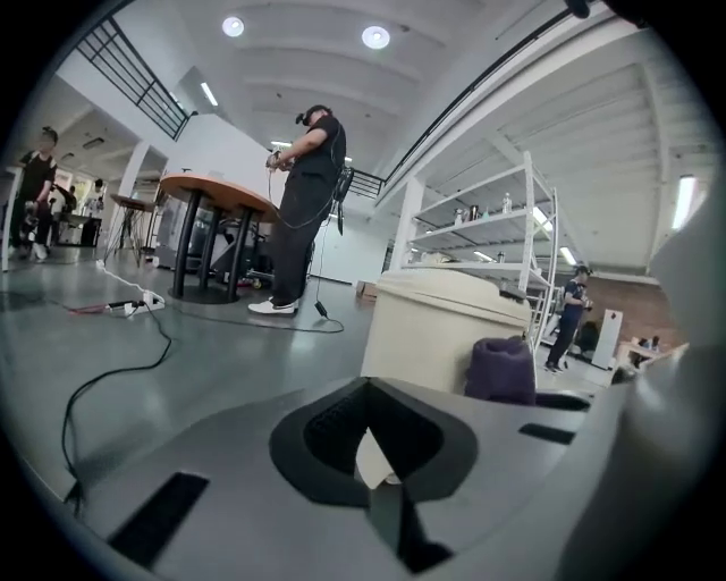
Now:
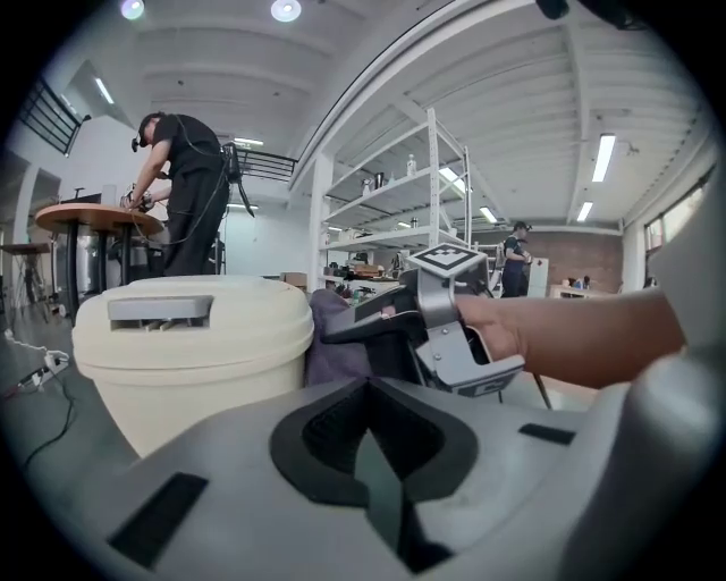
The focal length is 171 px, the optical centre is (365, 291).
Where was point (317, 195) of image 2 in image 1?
[405, 216]
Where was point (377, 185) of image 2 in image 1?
[471, 217]
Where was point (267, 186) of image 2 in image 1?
[352, 200]
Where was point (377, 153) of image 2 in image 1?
[473, 187]
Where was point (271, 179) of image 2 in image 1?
[357, 194]
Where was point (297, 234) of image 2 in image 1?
[377, 248]
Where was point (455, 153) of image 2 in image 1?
[545, 194]
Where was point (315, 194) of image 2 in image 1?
[404, 215]
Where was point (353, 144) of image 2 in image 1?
[443, 172]
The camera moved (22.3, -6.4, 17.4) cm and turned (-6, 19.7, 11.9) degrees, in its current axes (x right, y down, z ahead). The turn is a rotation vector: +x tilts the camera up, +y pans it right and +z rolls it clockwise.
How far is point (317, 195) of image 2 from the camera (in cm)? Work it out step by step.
Same point in image 1: (405, 216)
Lens distortion: too large to triangulate
Depth ≈ 241.9 cm
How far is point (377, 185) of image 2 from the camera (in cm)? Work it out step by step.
Same point in image 1: (471, 217)
Lens distortion: too large to triangulate
Depth ≈ 144.5 cm
